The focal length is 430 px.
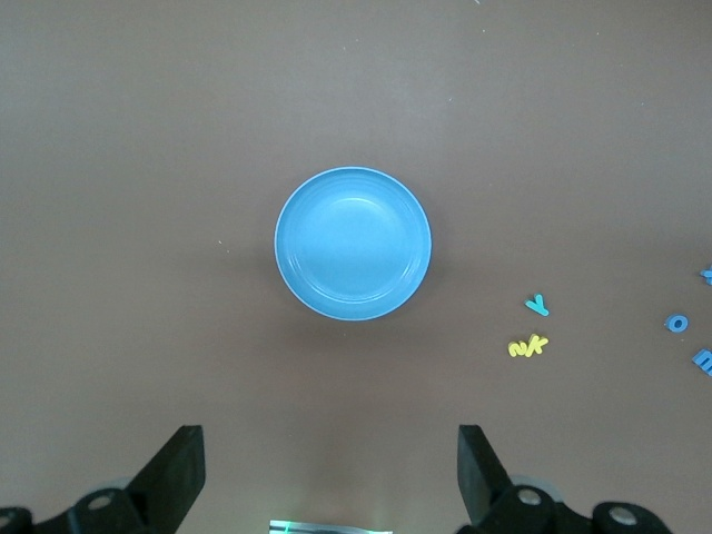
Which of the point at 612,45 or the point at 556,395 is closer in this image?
the point at 612,45

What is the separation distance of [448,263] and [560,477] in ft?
1.245

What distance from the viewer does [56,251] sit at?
0.582 meters

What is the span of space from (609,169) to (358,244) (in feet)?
1.088

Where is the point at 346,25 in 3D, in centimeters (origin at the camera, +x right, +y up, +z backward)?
(-1.5, 29.4, -51.1)

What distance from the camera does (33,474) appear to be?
66.4cm

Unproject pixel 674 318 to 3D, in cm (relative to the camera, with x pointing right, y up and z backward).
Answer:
(43.0, -6.4, -58.3)

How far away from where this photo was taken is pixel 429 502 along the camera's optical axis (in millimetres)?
662

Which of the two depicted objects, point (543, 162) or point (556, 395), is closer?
point (543, 162)

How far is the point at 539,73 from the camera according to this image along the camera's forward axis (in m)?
0.518

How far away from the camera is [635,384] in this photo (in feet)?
2.000

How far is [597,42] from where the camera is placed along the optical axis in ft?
1.671

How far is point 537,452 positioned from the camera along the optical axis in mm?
638

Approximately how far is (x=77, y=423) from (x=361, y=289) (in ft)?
1.565

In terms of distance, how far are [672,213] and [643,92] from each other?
157 millimetres

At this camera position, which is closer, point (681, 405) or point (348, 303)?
point (348, 303)

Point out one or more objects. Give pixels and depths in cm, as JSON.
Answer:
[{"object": "blue plate", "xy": [352, 241], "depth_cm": 56.5}]

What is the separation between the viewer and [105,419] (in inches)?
25.19
